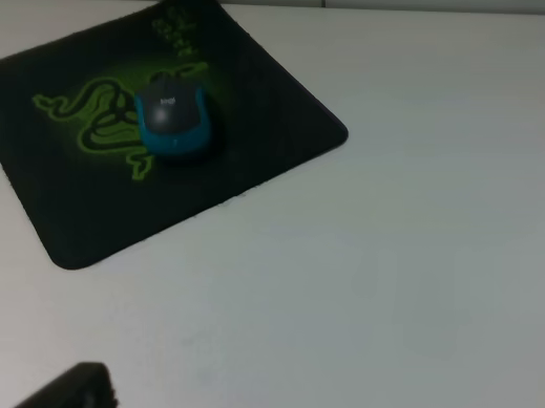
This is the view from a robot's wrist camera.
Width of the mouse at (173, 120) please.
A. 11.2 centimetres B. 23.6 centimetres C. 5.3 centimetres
C
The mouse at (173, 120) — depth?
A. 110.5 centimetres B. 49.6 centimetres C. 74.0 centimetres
B
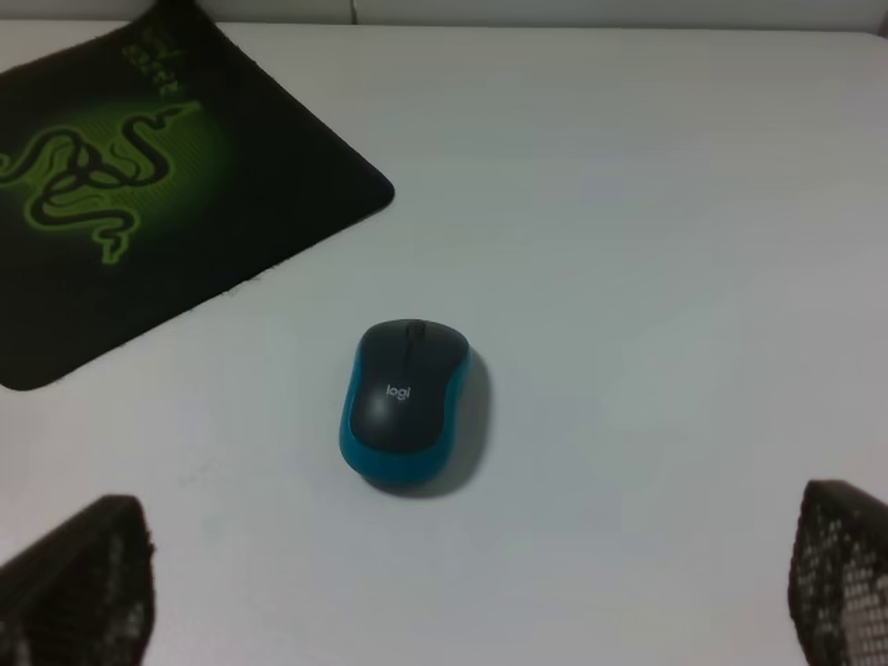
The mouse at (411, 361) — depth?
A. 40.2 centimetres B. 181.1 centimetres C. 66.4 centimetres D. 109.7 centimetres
A
